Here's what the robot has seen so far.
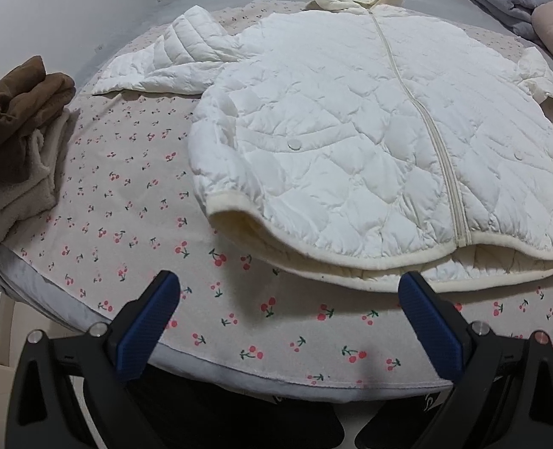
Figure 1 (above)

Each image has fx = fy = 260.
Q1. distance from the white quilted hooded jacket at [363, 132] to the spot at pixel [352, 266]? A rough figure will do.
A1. 14cm

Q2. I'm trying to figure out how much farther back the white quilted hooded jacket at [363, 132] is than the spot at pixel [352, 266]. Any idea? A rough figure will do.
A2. 7cm

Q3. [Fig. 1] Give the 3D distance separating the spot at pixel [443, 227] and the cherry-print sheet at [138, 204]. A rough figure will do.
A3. 30cm

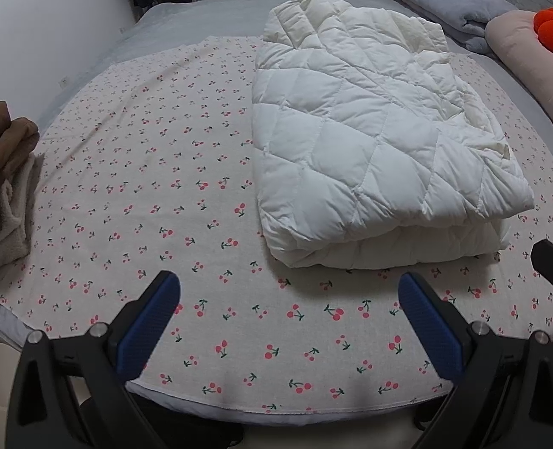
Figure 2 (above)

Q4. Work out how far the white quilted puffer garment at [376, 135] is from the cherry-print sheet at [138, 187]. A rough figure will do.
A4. 28cm

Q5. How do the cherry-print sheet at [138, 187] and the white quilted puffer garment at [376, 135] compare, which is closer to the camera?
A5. the white quilted puffer garment

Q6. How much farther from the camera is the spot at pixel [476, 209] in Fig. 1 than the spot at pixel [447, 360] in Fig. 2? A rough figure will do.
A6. 10cm

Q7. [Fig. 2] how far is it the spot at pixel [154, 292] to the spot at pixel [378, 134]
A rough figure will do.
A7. 17cm

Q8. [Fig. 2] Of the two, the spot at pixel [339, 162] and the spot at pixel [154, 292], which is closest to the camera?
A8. the spot at pixel [154, 292]

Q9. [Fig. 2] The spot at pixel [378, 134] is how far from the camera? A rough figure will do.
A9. 17cm

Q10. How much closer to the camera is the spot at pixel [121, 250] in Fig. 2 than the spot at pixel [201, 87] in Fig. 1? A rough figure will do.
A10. 8cm

